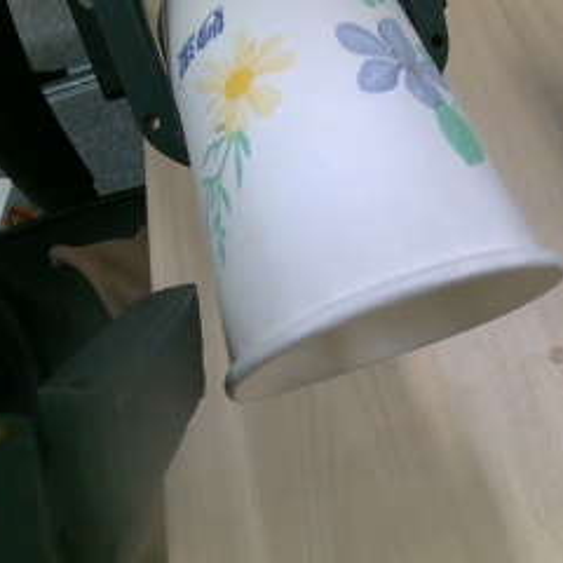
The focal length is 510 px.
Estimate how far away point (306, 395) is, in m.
0.189
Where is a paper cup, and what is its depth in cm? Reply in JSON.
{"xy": [376, 249], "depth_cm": 6.7}
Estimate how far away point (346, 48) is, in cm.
8.4
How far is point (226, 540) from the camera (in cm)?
17.3
